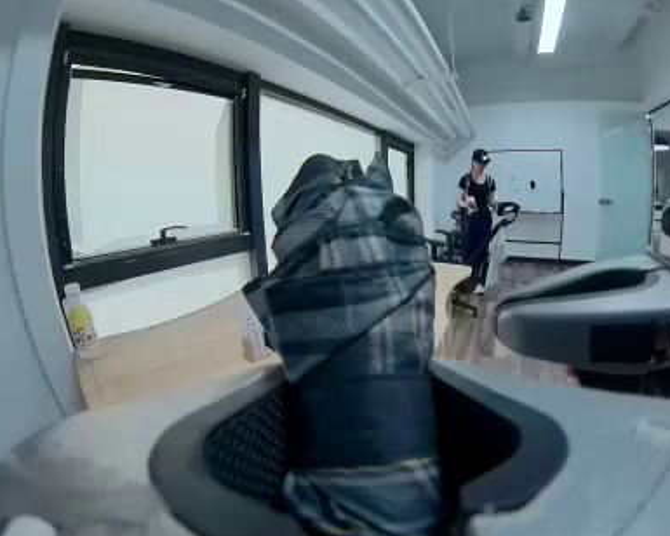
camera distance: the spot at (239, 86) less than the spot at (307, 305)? no
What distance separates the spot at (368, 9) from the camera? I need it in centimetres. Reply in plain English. Somewhere near 88.7 centimeters.
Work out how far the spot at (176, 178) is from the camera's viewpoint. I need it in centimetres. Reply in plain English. About 105.9 centimeters from the camera.
